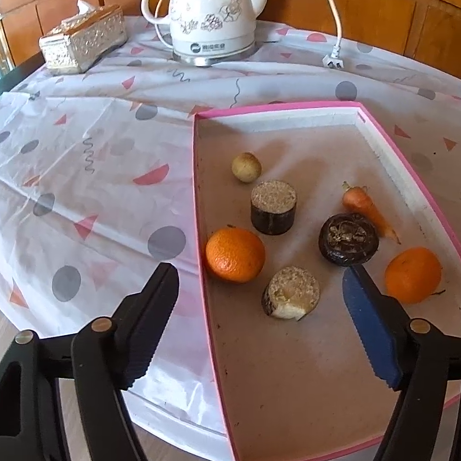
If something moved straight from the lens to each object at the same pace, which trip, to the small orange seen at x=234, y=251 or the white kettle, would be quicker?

The small orange.

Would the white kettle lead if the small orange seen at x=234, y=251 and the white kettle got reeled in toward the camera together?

No.

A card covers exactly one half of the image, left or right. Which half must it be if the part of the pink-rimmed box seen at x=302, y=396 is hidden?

Right.

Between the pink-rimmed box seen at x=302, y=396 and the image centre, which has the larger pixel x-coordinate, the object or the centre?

The object.

